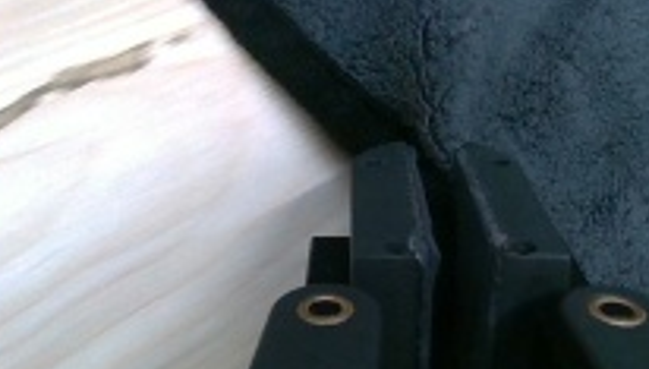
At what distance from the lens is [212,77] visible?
0.13 m

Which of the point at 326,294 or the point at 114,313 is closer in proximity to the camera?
the point at 326,294

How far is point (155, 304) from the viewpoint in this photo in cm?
11.1

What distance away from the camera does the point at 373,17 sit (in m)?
0.12

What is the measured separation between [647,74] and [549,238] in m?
0.05

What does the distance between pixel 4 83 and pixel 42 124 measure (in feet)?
0.04

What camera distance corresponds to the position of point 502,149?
104 mm

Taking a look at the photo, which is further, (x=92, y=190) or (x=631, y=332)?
(x=92, y=190)

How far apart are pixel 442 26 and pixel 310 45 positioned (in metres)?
0.02

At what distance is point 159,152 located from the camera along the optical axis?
12.0 centimetres

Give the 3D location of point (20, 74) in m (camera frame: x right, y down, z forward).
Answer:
(-0.054, -0.020, 0.125)

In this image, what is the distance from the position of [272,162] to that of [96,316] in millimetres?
38

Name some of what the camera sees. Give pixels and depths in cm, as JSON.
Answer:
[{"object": "bound hem", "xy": [237, 4], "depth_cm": 11.7}]

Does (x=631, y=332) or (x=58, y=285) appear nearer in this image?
(x=631, y=332)

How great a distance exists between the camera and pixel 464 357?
8.7 cm

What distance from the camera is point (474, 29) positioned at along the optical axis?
0.12 m

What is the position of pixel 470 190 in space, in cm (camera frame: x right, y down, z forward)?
(2.0, 0.1, 9.0)

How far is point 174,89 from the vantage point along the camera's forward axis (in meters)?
0.12
